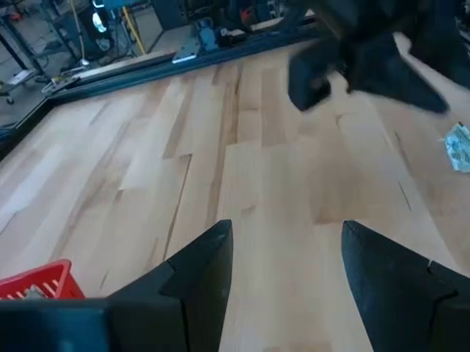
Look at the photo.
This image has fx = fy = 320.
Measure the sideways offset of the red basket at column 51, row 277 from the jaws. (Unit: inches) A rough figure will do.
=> 6 inches left.
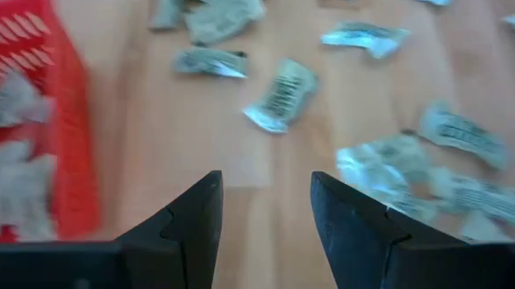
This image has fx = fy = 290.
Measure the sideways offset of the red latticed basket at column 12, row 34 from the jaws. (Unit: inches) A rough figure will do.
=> 6 inches left.
